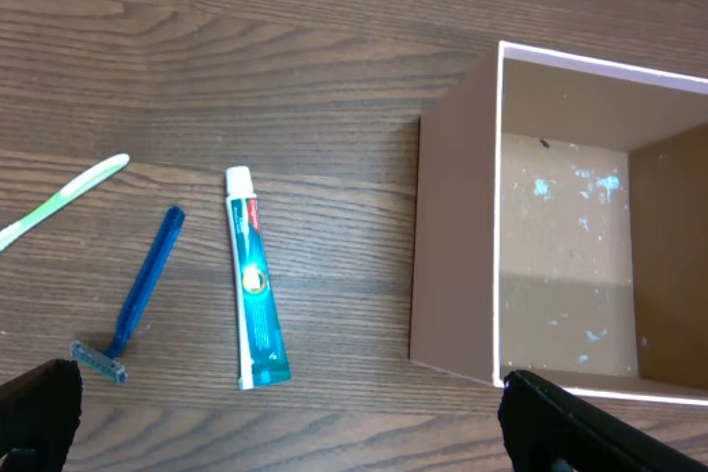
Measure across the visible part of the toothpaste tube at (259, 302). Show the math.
Physical span ≈ 13.9 cm
Opposite edges: (250, 172), (265, 385)
Span in the image = √((265 − 250)² + (385 − 172)²) = 214 px
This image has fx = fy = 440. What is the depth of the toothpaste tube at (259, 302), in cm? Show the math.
Depth = focal length × physical span ÷ span in the image = 440 × 13.9 ÷ 214 = 28.6 cm
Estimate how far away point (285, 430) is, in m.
0.29
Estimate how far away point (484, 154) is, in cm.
24.2
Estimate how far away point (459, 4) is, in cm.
36.7
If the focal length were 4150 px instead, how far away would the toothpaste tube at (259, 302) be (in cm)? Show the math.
Depth = focal length × physical span ÷ span in the image = 4150 × 13.9 ÷ 214 = 269.6 cm
